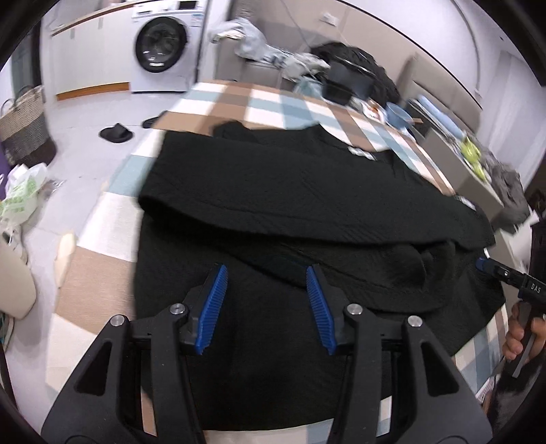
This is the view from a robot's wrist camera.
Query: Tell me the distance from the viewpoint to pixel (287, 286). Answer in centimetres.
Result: about 14.6 centimeters
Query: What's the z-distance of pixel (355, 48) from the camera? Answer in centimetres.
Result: about 143.7 centimeters
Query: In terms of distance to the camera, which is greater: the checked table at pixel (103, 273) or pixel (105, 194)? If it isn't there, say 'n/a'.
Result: pixel (105, 194)
